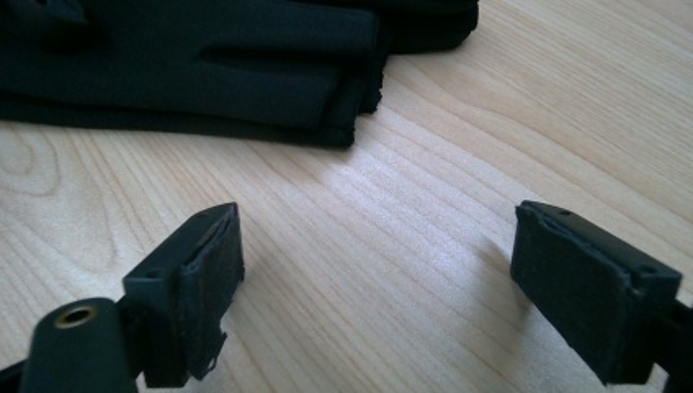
Query: Depth-wise, point <301, 194> or point <535, 213>: which comes first?
Result: Looks like point <535, 213>.
Query: Check the photo: how much farther is point <111, 184> than point <272, 364>? (Unit: centimeters) Roughly is fine.
Result: Point <111, 184> sits 2 cm further back.
Query: From where this photo was taken, how far away is point <406, 194>? (Unit: centimeters) Roughly is fine.
Result: The camera is 12 cm from point <406, 194>.
Query: Camera distance of point <394, 212>? (Unit: centimeters) Roughly is fine.
Result: Maybe 11 cm.
Query: If I'm looking through this camera, how far away is point <159, 94>? (Unit: centimeters) Roughly is fine.
Result: Somewhere near 12 cm.
